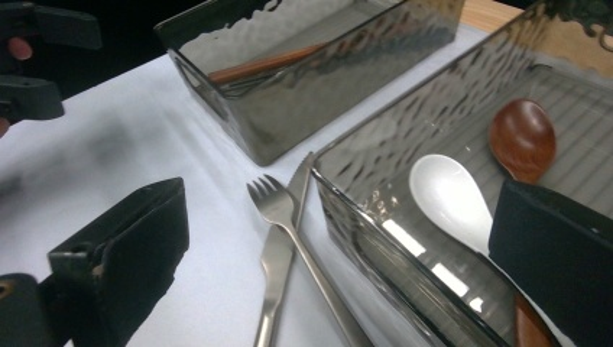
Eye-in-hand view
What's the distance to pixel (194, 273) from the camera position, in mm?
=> 215 millimetres
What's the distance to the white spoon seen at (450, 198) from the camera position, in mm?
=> 201 millimetres
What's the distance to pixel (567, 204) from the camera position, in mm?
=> 70 millimetres
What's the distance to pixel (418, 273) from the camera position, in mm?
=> 124 millimetres
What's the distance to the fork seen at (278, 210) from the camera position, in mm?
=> 214 millimetres
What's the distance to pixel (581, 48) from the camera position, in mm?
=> 255 millimetres
